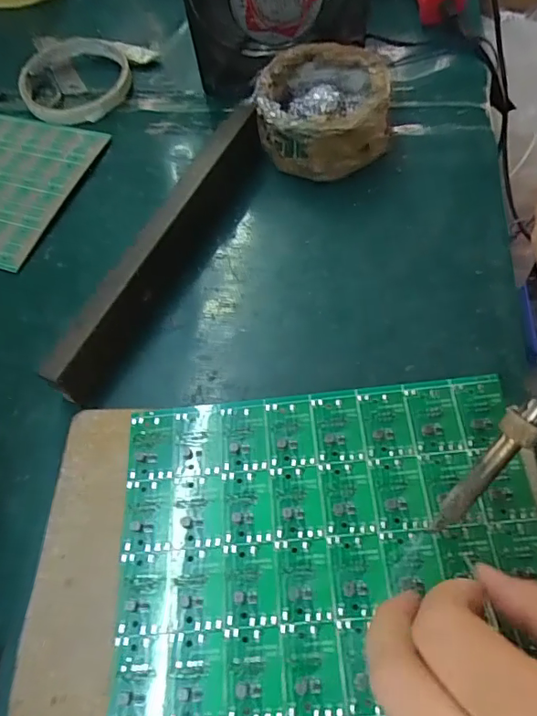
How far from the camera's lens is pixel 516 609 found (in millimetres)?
162

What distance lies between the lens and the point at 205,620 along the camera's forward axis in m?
0.198

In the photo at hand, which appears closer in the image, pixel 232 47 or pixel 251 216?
pixel 251 216

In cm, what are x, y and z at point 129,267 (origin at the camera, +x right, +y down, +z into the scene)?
(-7.3, -4.8, 27.3)

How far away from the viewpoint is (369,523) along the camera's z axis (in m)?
0.210

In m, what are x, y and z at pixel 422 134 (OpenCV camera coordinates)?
(0.102, -0.149, 0.345)

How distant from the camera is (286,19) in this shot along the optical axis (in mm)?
344

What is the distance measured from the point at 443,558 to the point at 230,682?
91 millimetres

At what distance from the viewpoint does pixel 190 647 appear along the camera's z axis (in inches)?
7.63

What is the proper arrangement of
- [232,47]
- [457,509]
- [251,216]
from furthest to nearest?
[232,47] > [251,216] > [457,509]

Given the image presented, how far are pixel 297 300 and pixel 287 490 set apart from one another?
4.55 inches

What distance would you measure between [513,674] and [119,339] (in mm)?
217

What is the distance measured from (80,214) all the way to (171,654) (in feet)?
0.868

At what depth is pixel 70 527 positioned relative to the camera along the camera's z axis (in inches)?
9.06

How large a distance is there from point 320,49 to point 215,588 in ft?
1.064

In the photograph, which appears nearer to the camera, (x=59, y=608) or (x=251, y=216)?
(x=59, y=608)

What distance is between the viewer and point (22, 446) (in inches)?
10.40

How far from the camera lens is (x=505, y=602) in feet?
0.543

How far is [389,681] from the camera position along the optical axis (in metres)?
0.143

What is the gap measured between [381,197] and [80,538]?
25.3cm

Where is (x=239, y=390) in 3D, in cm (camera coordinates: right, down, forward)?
(-1.5, 1.7, 26.7)

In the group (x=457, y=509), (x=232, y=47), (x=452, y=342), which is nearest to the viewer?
(x=457, y=509)

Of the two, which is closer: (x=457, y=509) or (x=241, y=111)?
(x=457, y=509)
